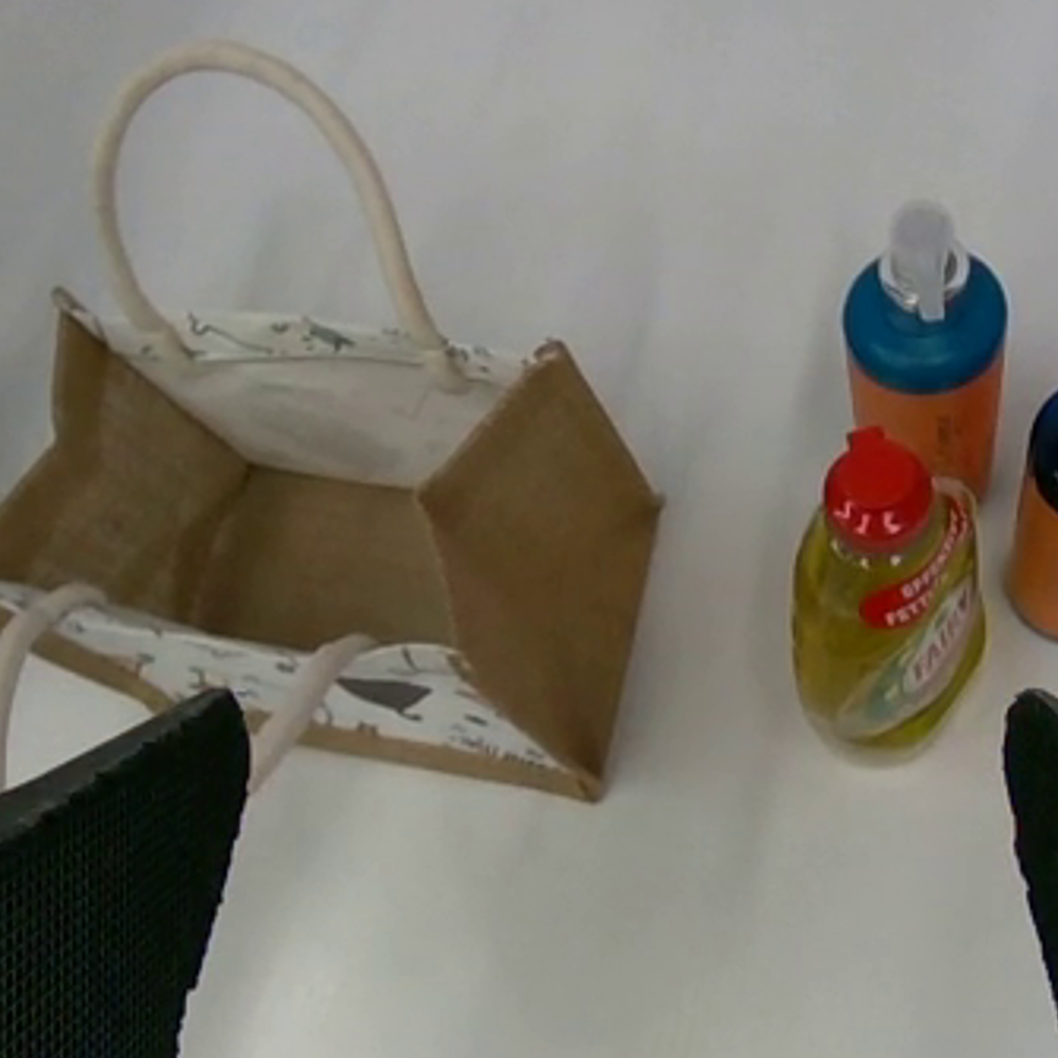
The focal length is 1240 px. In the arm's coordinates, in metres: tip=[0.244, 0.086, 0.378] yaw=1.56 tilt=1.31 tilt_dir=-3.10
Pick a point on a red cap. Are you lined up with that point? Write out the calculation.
Red cap: at (879, 481)
Where the gripper would land if lowered straight down: (818, 977)
Gap right in the image ≈ 0.035 m
Gap up in the image ≈ 0.107 m
Image right, in the arm's axes = (cos(yaw), sin(yaw)) = (cos(1.56), sin(1.56)) = (0.011, 1.000)
Image up, in the arm's axes = (-sin(yaw), cos(yaw)) = (-1.000, 0.011)
Move = gap right × image right + gap up × image up = 0.035 × (0.011, 1.000) + 0.107 × (-1.000, 0.011) = (-0.107, 0.036) m
Goal = tip + move = (0.244, 0.086) + (-0.107, 0.036) = (0.137, 0.122) m
Distance to move = √((-0.107)² + 0.036²) = 0.113 m
Lined up (within 0.02 m)? 0.113 ≥ 0.02, so no
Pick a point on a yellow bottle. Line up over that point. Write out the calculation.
Yellow bottle: at (885, 582)
Where the gripper would land if lowered straight down: (818, 977)
Gap right in the image ≈ 0.035 m
Gap up in the image ≈ 0.093 m
Image right, in the arm's axes = (cos(yaw), sin(yaw)) = (cos(1.56), sin(1.56)) = (0.011, 1.000)
Image up, in the arm's axes = (-sin(yaw), cos(yaw)) = (-1.000, 0.011)
Move = gap right × image right + gap up × image up = 0.035 × (0.011, 1.000) + 0.093 × (-1.000, 0.011) = (-0.093, 0.036) m
Goal = tip + move = (0.244, 0.086) + (-0.093, 0.036) = (0.151, 0.122) m
Distance to move = √((-0.093)² + 0.036²) = 0.100 m
Already lined up (within 0.02 m)? 0.100 ≥ 0.02, so no
